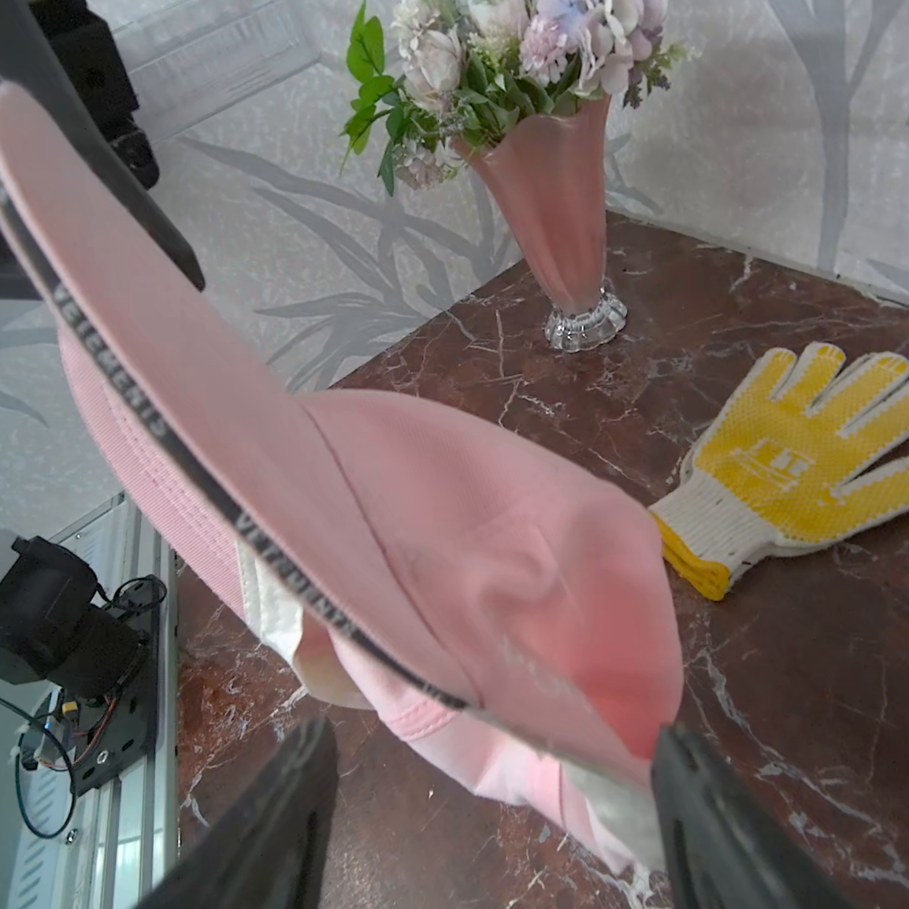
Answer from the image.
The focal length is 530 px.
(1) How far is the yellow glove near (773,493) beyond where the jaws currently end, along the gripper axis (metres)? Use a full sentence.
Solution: The fingertips would come level with the yellow glove near (773,493) after a forward move of 0.256 metres.
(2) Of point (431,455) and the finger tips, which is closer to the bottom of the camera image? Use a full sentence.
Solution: The finger tips are nearer the bottom of the camera image than point (431,455).
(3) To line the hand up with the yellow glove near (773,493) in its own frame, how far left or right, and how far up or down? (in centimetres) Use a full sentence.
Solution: Aligning the claw with the yellow glove near (773,493) in the gripper frame takes 19.5 centimetres right and 10.9 centimetres down.
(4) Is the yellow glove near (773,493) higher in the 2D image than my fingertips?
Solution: Yes.
